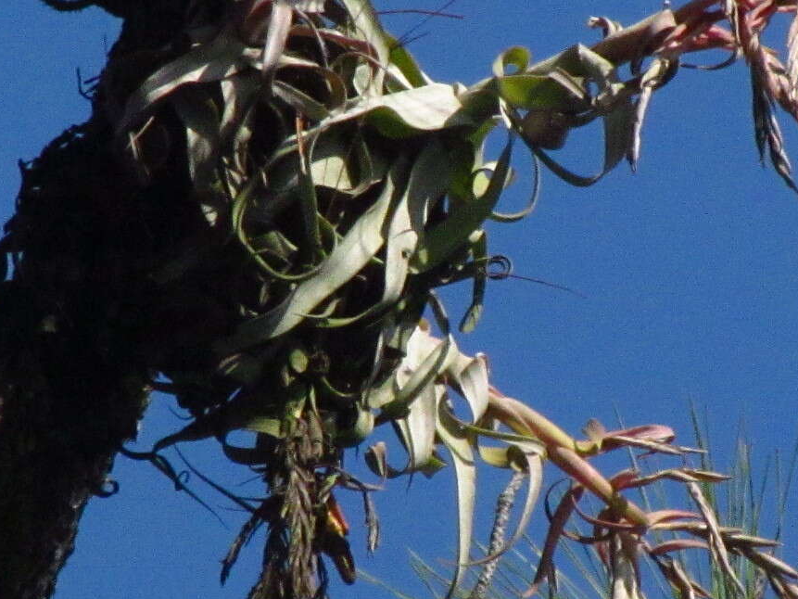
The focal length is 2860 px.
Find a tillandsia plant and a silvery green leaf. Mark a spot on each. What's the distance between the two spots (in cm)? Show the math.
Tillandsia plant: pixel (406, 229), depth ~ 163.1 cm
Silvery green leaf: pixel (324, 274), depth ~ 161.0 cm
Gap across the image ~ 5.2 cm
Depth gap = 163.1 - 161.0 = 2.1 cm
Straight-line distance = sqrt(gap across the image**2 + depth gap**2) = sqrt(5.2**2 + 2.1**2) = 5.6 cm
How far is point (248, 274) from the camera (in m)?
1.627
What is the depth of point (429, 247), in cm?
164.9
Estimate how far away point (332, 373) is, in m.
1.666
